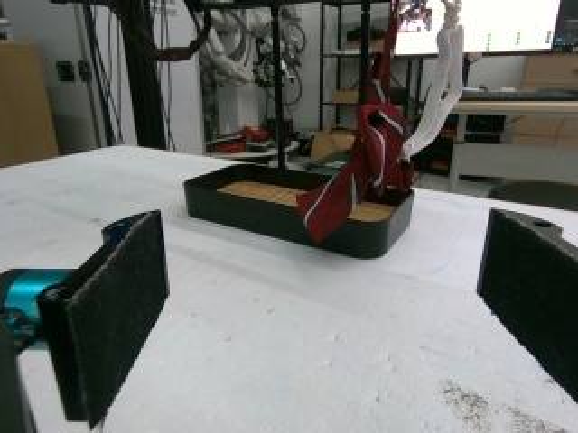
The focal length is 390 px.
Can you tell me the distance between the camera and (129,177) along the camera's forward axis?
501 mm

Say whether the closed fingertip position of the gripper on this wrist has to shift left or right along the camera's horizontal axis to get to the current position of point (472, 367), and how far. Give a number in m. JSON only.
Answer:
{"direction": "right", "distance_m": 0.080}

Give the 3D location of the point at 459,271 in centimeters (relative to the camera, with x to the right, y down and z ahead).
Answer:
(11.7, 3.8, 27.2)

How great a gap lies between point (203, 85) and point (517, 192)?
2394 mm

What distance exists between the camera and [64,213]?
382 mm

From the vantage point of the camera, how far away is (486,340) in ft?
0.670

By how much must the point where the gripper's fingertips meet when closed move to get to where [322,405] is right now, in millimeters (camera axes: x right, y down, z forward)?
(7, 74, 54)

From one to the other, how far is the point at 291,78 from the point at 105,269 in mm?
3297

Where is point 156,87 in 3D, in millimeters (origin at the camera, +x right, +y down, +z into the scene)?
(-487, -474, 1426)

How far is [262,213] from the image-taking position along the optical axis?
32.3cm

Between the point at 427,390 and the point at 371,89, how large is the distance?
20.6 cm

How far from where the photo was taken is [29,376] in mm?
182

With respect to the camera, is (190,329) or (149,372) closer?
(149,372)

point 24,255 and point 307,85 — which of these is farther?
point 307,85

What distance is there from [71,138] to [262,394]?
7.914ft

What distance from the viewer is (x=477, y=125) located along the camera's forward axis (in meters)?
2.321

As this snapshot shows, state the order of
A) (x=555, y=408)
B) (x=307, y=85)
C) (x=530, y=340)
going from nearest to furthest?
(x=530, y=340) → (x=555, y=408) → (x=307, y=85)

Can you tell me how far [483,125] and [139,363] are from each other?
2.513 m

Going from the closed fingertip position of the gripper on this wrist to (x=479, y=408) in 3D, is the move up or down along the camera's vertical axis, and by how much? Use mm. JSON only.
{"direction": "down", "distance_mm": 74}

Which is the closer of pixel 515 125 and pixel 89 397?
pixel 89 397

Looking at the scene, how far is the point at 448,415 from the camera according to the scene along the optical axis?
16.2cm

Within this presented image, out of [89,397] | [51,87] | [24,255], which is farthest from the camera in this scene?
[51,87]

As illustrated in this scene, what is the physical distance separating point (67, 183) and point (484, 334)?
47.8 centimetres

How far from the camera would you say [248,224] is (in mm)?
335

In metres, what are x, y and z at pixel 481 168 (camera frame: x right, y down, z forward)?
(0.841, -0.210, 1.728)

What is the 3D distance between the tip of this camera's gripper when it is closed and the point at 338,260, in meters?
0.179

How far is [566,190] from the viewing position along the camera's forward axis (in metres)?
1.127
